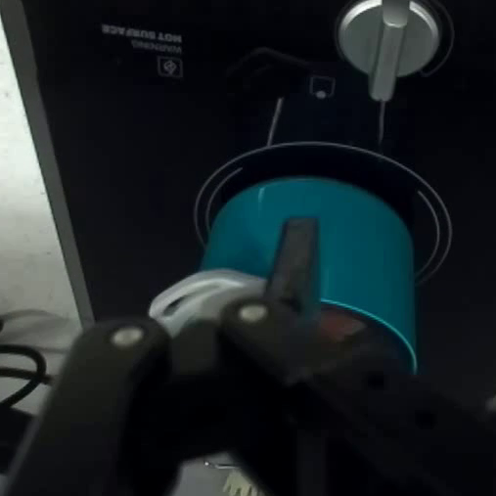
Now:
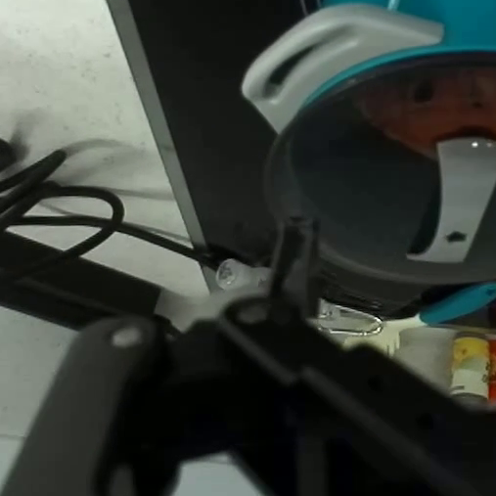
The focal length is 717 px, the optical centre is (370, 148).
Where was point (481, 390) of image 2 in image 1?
out of view
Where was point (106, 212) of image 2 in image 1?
[32, 367]
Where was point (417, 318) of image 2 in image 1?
hidden
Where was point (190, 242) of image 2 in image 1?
hidden
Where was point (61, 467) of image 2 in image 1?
on the gripper
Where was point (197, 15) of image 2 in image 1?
[120, 232]
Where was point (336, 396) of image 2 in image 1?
on the gripper
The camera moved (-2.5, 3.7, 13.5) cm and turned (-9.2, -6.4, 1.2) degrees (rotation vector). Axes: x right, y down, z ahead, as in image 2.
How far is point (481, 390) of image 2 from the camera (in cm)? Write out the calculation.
Match in image 1: out of view, so can't triangulate
Estimated depth: about 51.8 cm
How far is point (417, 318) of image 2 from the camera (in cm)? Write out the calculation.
Match in image 1: hidden, so can't triangulate
Estimated depth: about 51.9 cm
